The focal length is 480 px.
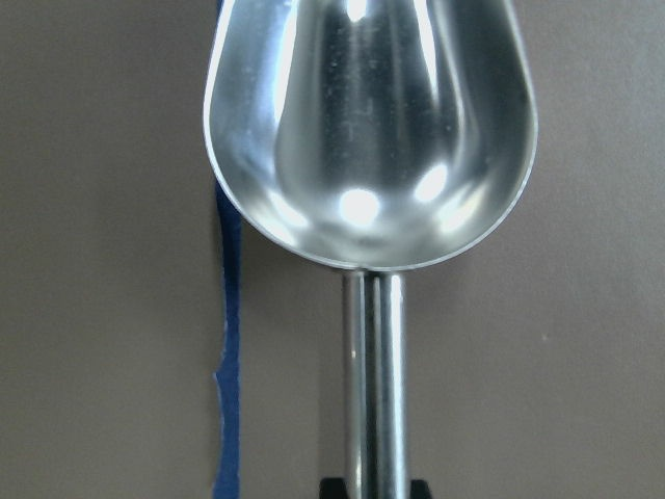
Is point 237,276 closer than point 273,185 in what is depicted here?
No

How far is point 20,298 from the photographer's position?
17.8cm

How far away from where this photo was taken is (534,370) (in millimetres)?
186

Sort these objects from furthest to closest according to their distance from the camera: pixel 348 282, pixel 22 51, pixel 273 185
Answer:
1. pixel 22 51
2. pixel 273 185
3. pixel 348 282

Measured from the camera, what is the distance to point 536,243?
186mm

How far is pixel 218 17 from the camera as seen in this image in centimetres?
18.1

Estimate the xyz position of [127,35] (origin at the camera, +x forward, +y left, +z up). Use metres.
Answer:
(0.179, 0.077, 0.079)

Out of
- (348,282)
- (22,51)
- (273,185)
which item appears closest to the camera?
(348,282)

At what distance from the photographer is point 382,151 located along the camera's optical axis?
0.497 feet

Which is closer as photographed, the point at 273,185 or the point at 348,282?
the point at 348,282

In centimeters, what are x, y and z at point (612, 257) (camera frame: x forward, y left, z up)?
(18.7, -10.9, -0.4)

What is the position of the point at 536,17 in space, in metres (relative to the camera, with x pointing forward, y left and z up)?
(0.185, -0.078, 0.089)

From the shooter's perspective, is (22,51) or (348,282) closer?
(348,282)

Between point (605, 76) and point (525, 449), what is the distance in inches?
5.83

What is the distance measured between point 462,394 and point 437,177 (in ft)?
0.286

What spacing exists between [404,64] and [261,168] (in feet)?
0.194

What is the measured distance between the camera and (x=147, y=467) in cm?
18.0

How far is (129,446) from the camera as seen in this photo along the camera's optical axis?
0.588 ft

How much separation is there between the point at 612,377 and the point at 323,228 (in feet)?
0.435

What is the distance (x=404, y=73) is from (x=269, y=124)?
4.7 centimetres

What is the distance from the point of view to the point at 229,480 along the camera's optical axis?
0.181 meters

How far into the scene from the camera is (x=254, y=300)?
18.1cm

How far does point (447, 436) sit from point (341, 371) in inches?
1.88
